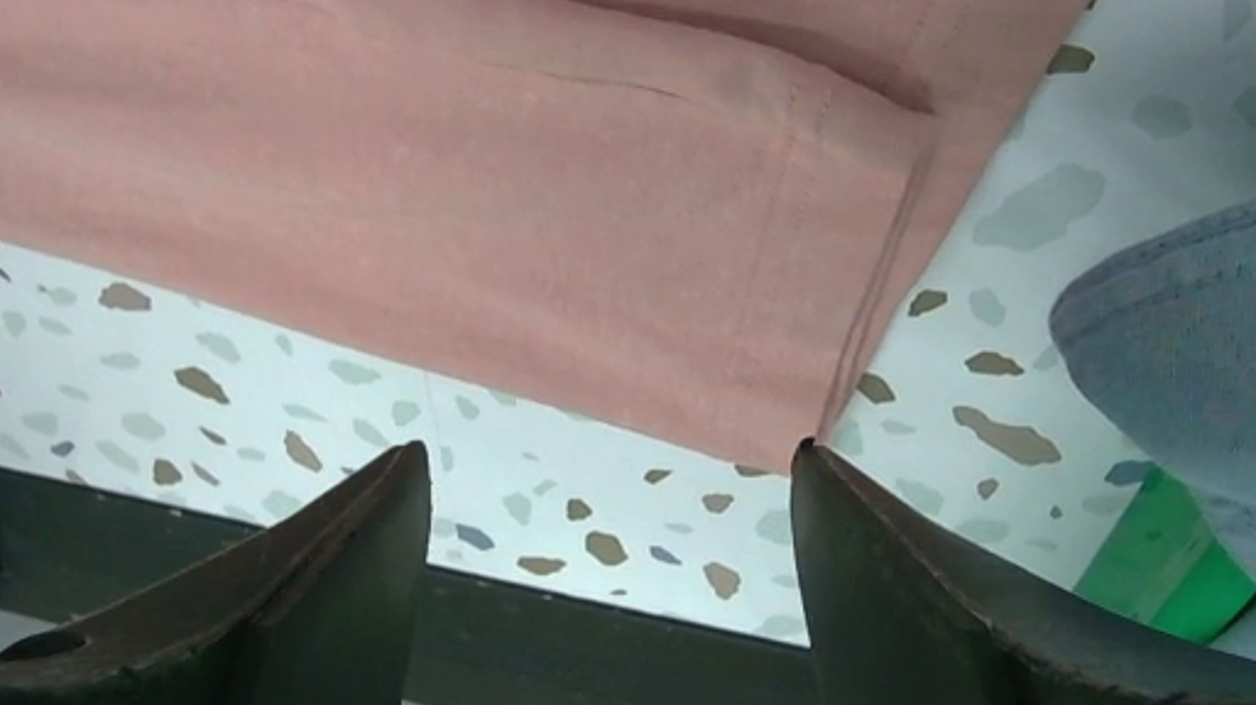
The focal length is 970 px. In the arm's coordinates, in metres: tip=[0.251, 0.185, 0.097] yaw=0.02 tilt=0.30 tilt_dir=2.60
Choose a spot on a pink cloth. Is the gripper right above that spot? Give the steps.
Pink cloth: pixel (574, 72)
Where the gripper would land: (710, 175)
Offset right in the picture ≈ -0.031 m
Offset up in the picture ≈ 0.020 m
Picture right, in the arm's axes = (cos(yaw), sin(yaw)) = (cos(0.02), sin(0.02)) = (1.000, 0.020)
Picture up, in the arm's axes = (-sin(yaw), cos(yaw)) = (-0.020, 1.000)
Move = offset right × picture right + offset up × picture up = -0.031 × (1.000, 0.020) + 0.020 × (-0.020, 1.000) = (-0.031, 0.019) m
New position = tip + move = (0.251, 0.185) + (-0.031, 0.019) = (0.220, 0.204) m
Length of the move = √((-0.031)² + 0.019²) = 0.036 m
Lined up (within 0.02 m)? 0.036 ≥ 0.02, so no
